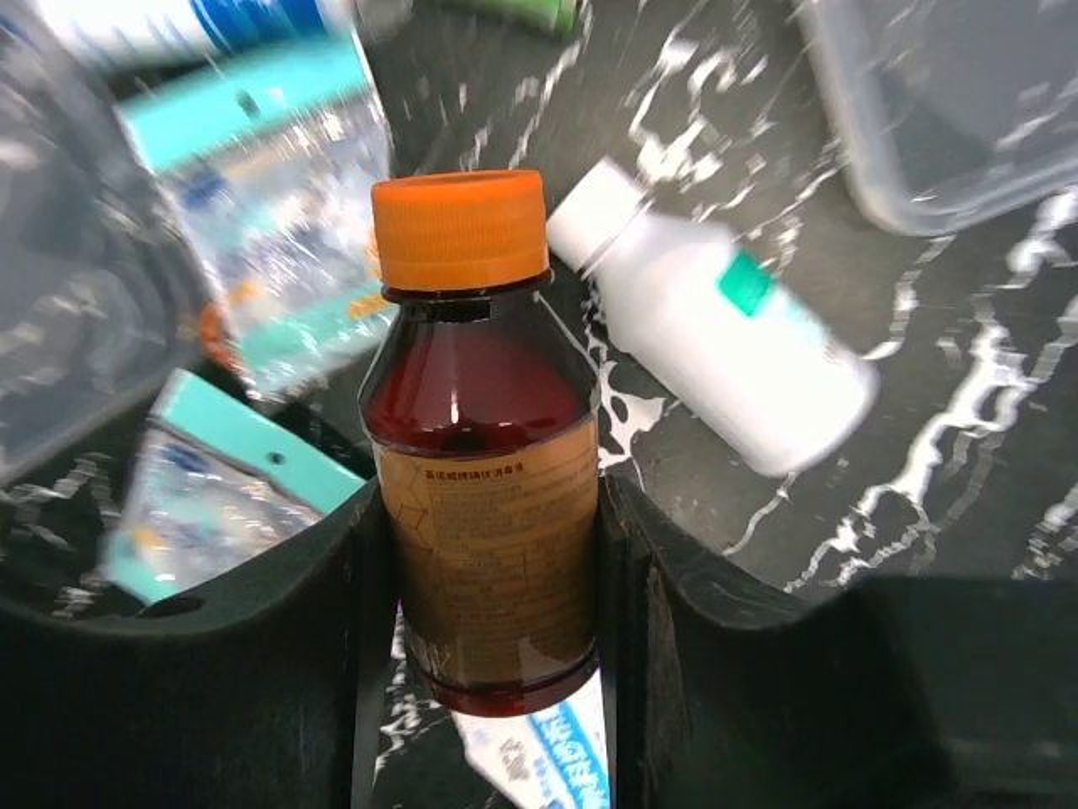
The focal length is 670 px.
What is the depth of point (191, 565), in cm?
23.8
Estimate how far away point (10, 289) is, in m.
0.23
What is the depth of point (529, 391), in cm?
11.1
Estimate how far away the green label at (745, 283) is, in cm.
17.8
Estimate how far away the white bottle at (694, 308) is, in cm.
18.2
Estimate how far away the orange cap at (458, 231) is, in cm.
11.0
